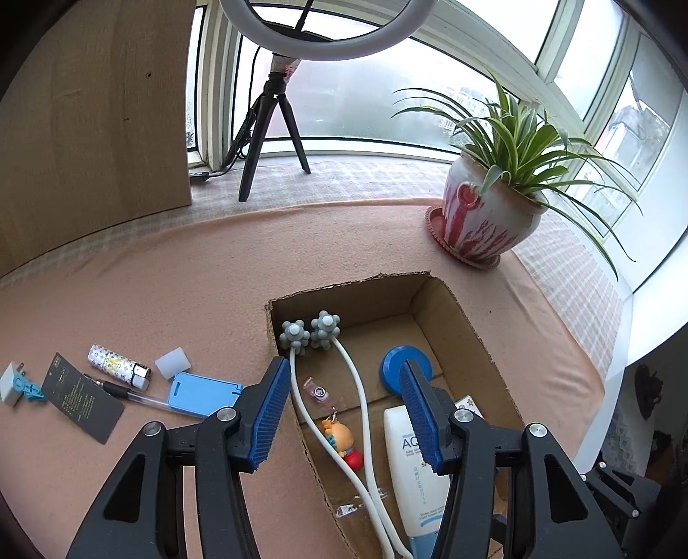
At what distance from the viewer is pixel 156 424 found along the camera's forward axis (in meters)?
0.064

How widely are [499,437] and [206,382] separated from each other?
0.215m

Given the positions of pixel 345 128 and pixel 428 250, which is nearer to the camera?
pixel 428 250

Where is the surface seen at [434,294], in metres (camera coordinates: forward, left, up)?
(0.258, -0.090, -0.001)

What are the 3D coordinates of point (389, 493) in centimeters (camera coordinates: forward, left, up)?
(17.3, -3.7, -16.7)

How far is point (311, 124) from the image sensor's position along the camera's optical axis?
1.522 feet

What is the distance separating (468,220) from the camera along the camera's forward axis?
324 mm

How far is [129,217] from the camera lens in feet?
0.921

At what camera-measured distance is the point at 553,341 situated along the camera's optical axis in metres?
0.334

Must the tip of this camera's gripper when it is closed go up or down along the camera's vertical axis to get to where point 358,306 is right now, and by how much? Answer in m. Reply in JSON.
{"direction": "up", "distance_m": 0.023}

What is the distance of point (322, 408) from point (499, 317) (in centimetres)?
27.7

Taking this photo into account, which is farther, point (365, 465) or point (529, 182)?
point (529, 182)

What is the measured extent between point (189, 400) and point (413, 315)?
240mm

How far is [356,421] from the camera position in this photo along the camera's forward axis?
0.687ft

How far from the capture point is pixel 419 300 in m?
0.275

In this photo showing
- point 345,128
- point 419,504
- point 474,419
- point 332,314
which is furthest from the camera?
point 345,128

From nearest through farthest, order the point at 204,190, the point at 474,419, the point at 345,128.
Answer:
the point at 474,419, the point at 204,190, the point at 345,128

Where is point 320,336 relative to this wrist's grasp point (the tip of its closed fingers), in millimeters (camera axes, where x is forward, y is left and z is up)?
(75, 19, 1)

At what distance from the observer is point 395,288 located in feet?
0.818

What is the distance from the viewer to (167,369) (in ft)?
0.616

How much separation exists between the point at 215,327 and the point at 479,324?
12.35 inches

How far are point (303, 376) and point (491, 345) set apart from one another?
23.7 cm

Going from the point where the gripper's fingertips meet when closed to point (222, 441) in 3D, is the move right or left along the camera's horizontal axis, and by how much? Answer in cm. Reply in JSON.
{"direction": "left", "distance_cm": 3.6}

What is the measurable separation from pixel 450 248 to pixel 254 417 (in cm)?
38.7

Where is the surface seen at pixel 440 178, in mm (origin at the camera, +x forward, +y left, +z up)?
(580, -236, 285)

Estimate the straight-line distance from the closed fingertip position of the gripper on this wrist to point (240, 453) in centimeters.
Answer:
7.5

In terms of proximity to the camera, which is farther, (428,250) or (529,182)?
(428,250)
